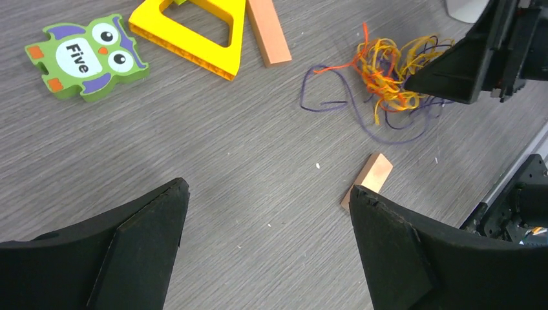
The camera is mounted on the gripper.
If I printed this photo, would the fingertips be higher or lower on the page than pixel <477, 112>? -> lower
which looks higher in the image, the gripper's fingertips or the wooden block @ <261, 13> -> the wooden block @ <261, 13>
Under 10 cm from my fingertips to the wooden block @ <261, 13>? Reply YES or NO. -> NO
